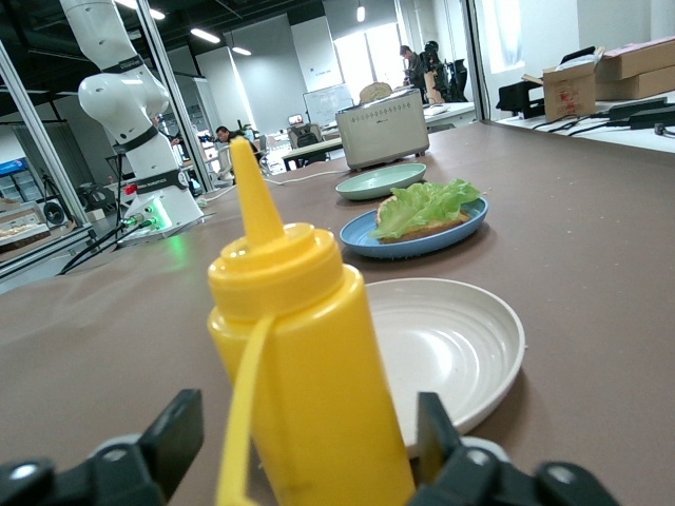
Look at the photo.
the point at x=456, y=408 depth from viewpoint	0.233 meters.
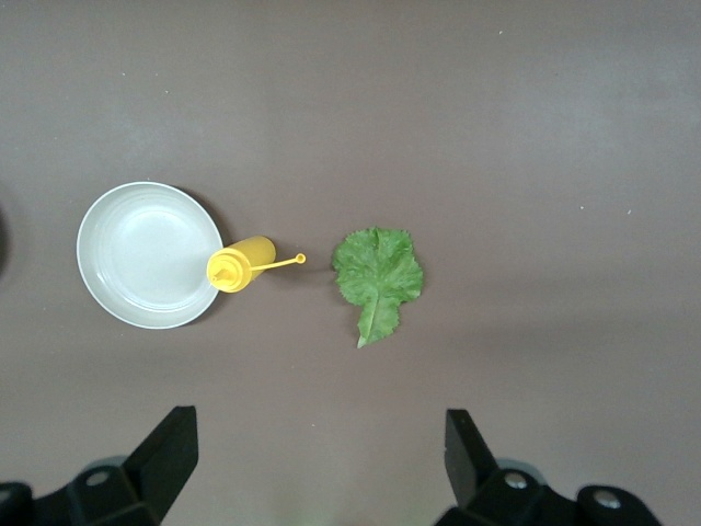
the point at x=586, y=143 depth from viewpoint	0.551 meters.
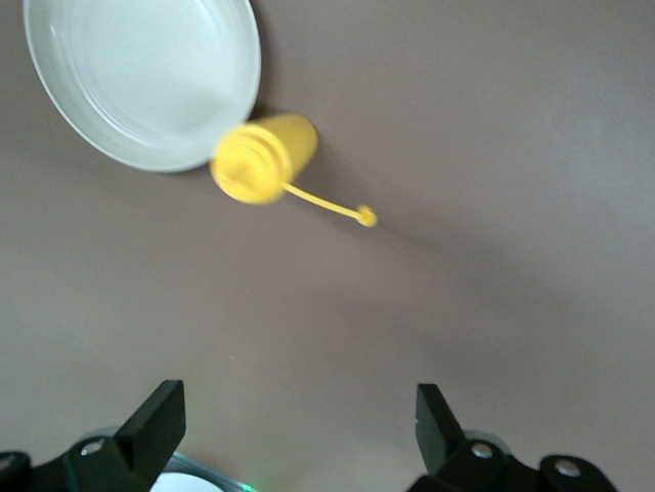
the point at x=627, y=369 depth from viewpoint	0.433 meters.
